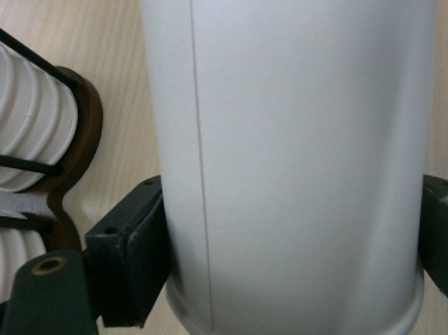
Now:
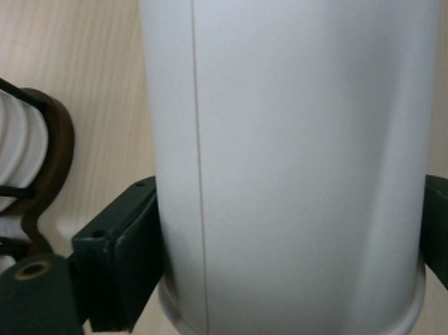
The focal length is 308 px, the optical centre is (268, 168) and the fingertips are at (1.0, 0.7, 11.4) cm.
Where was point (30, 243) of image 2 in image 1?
[55, 221]
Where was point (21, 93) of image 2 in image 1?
[54, 71]
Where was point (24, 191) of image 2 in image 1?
[52, 168]
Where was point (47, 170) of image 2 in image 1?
[75, 148]
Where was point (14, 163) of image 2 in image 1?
[45, 139]
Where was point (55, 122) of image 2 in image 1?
[85, 101]
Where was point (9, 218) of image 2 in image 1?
[35, 194]
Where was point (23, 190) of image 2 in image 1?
[51, 167]
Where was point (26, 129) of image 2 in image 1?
[57, 106]
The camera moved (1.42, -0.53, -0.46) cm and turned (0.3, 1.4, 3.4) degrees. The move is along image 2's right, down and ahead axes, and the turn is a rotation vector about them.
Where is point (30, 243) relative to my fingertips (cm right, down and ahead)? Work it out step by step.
Same point in image 1: (55, 221)
Lens distortion: small
Corrected for the turn = (55, 221) rotated by (-0.3, -1.4, -3.4) degrees = (47, 237)
Parallax in x = 47 - 30 = 17 px
Pixels from centre = 47 - 268 = -221 px
Depth = (focal length × move right - pixels from centre × move ahead) / parallax = (308 × 1.42 - (-221) × (-0.46)) / 17 = (437.36 - 101.66) / 17 = 335.7 / 17 = 19.7 cm
Right of the camera ≈ -15.4 cm
Down from the camera ≈ 4.9 cm
From the fingertips = (right, down, depth) - fingertips = (-15.4, 4.9, 19.7) - (1.0, 0.7, 11.4) = (-16.4, 4.2, 8.3) cm
Would the fingertips close on that exact spot? no
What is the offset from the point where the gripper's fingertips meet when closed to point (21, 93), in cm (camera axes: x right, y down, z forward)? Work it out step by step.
Same point in image 1: (54, 71)
Lens distortion: small
Corrected for the turn = (54, 71) rotated by (-0.3, -1.4, -3.4) degrees = (38, 84)
Parallax in x = 38 - 21 = 17 px
Pixels from centre = 38 - 268 = -230 px
Depth = (focal length × move right - pixels from centre × move ahead) / parallax = (308 × 1.42 - (-230) × (-0.46)) / 17 = (437.36 - 105.8) / 17 = 331.56 / 17 = 19.5 cm
Right of the camera ≈ -15.8 cm
Down from the camera ≈ -4.8 cm
From the fingertips = (right, down, depth) - fingertips = (-15.8, -4.8, 19.5) - (1.0, 0.7, 11.4) = (-16.8, -5.5, 8.1) cm
Would the fingertips close on that exact spot? no
